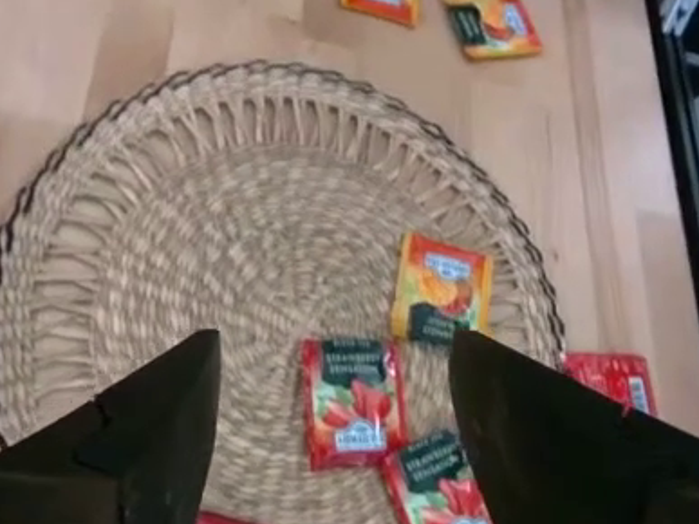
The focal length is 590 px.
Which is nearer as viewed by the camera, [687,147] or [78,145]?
[78,145]

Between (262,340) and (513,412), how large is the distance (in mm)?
283

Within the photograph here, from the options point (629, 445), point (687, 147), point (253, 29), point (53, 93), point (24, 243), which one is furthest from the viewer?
point (687, 147)

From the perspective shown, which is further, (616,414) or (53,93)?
(53,93)

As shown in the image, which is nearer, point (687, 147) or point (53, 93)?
point (53, 93)

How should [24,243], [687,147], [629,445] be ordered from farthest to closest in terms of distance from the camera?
[687,147] > [24,243] > [629,445]

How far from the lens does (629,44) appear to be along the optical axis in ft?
1.814

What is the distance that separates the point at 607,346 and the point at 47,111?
0.417 metres

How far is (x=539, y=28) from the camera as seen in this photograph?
52.1 centimetres

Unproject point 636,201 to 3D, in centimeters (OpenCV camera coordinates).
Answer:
(22.4, -4.8, 49.7)

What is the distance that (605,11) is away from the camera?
555mm

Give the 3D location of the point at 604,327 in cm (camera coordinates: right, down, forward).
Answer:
(17.9, 4.7, 44.8)

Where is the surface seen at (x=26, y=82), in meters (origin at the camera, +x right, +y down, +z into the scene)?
(-0.210, -0.117, 0.353)

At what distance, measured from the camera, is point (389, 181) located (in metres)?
0.418

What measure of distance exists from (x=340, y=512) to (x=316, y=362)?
0.085m

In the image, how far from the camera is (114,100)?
0.365 m

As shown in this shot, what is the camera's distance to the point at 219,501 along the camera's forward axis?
0.315 m

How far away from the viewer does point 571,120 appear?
50.0 cm

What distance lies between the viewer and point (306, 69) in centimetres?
42.2

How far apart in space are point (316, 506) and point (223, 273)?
0.146m

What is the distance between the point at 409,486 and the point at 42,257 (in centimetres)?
25.3

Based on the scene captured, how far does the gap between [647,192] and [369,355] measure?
286 mm

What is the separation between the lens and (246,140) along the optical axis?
390 mm
